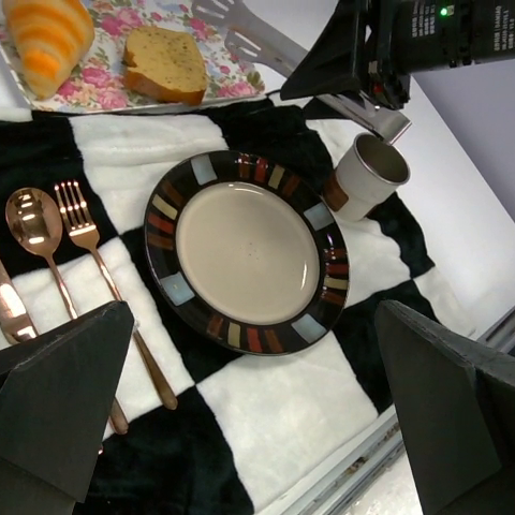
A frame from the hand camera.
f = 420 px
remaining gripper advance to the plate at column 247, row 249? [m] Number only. 0.199
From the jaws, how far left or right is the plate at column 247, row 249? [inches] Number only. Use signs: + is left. 0.6
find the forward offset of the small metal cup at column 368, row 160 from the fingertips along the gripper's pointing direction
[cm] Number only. 32.7
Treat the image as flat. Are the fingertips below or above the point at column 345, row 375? above
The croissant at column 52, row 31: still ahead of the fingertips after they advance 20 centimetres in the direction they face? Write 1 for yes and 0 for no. 1
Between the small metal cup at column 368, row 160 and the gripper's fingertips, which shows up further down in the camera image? the gripper's fingertips
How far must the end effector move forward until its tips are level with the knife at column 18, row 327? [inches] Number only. 2.9
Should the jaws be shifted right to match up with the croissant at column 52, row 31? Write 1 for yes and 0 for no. 0
